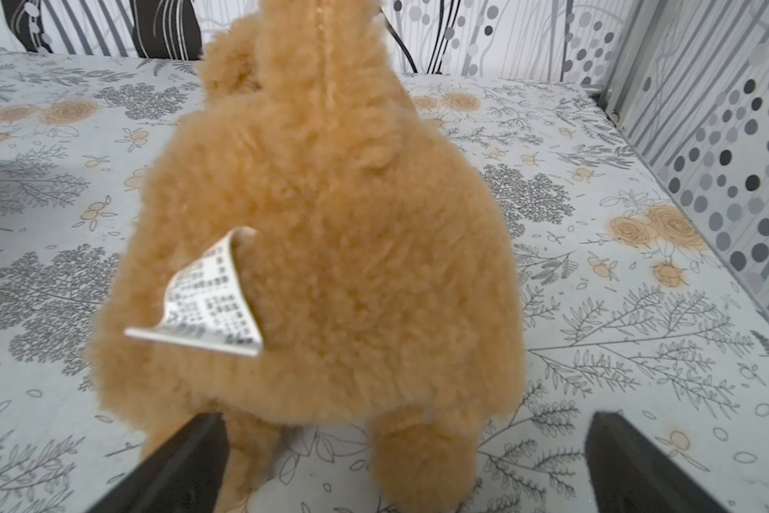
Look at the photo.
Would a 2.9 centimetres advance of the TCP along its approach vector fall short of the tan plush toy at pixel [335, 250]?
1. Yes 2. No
2.
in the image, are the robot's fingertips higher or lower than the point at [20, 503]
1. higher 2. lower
1.
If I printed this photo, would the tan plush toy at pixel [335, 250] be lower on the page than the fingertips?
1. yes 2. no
2.
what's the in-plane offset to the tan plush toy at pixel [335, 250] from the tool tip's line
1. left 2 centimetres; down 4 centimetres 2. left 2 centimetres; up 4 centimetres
2.
